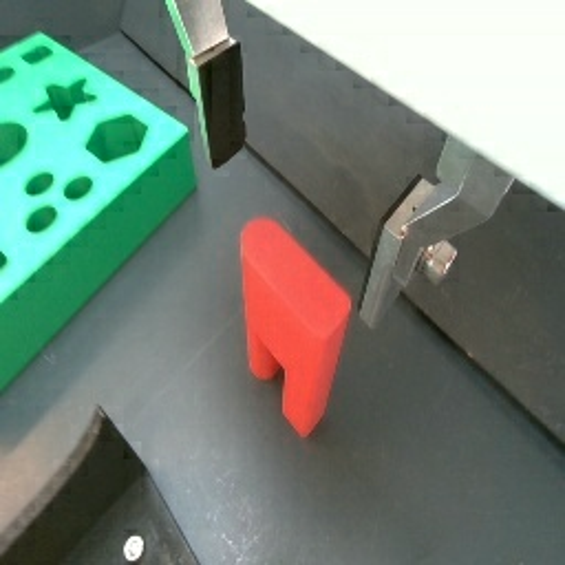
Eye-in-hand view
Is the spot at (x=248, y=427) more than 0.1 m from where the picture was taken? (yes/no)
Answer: yes
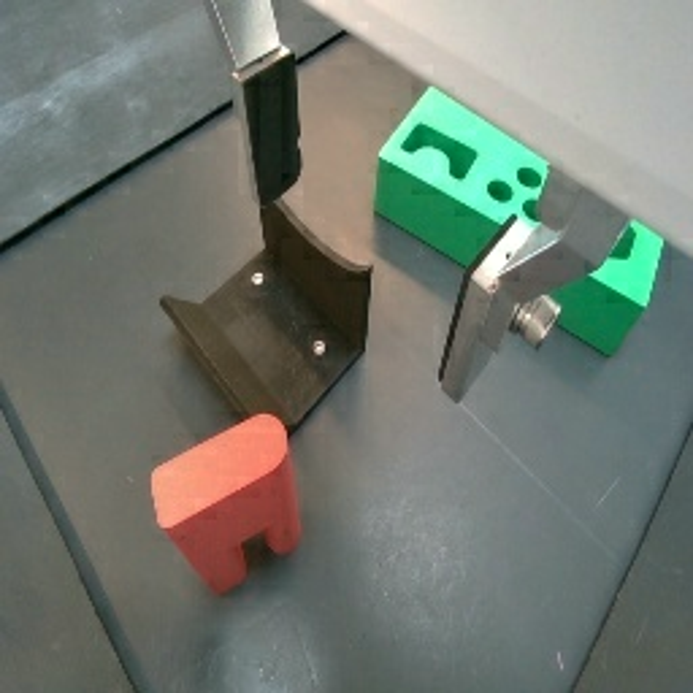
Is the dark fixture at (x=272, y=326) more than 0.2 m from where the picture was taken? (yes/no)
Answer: yes
